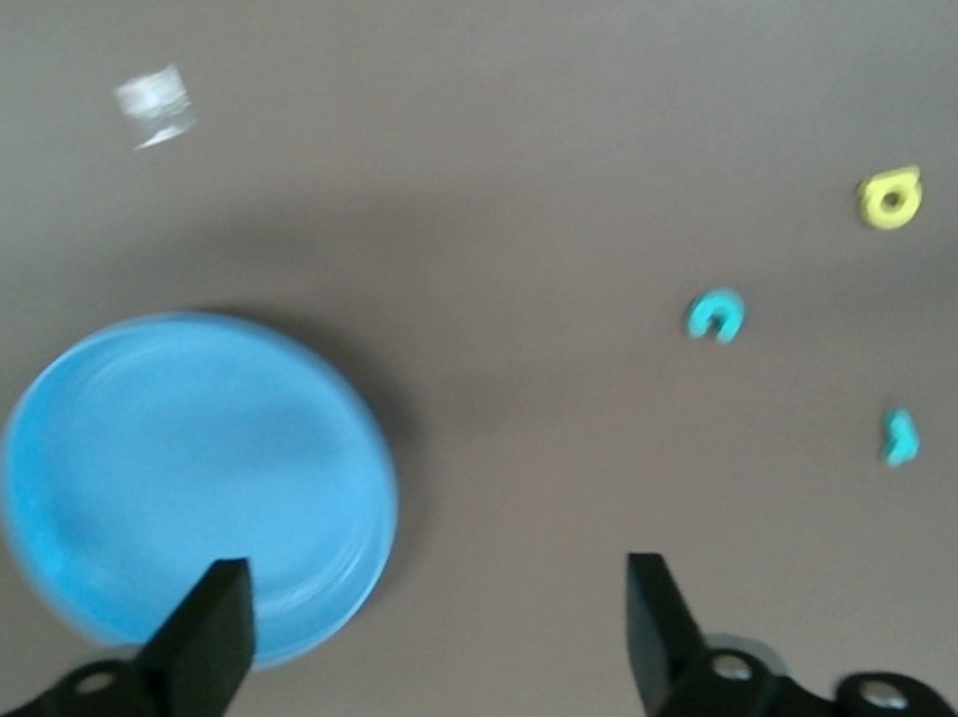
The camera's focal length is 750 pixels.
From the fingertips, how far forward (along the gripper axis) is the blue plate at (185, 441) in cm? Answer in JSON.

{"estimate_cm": 22.5}

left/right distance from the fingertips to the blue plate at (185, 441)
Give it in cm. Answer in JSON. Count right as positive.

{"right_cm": -15.0}

